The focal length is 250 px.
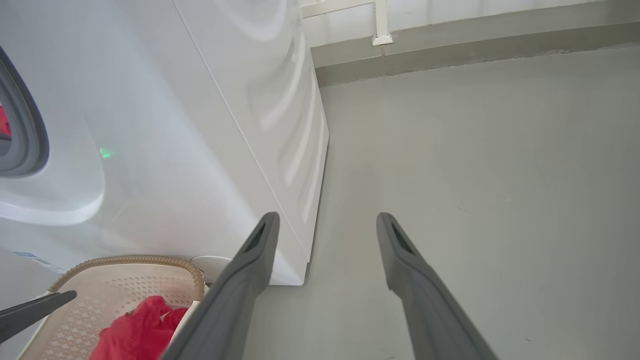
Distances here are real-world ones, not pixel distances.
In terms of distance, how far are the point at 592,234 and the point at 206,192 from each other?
53.5 cm

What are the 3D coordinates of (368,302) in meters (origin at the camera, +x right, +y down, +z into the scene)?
(0.073, 0.182, 0.366)

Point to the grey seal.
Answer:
(30, 130)

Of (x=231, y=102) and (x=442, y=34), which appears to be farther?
(x=442, y=34)

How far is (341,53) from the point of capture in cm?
88.9

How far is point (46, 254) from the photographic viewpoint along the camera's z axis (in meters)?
0.420

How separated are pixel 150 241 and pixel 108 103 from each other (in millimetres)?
222

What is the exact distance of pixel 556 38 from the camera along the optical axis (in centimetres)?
71.2

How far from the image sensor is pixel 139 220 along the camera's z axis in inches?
11.04

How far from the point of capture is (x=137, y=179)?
223 millimetres

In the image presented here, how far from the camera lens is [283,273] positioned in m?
0.353

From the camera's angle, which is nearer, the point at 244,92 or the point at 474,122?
the point at 244,92

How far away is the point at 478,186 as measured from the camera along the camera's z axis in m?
0.461

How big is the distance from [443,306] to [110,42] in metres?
0.199

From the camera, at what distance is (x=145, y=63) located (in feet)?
0.464

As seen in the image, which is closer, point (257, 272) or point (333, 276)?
point (257, 272)

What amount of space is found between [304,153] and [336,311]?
0.836 ft

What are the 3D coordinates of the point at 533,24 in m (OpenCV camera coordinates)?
(0.680, -0.498, 0.745)
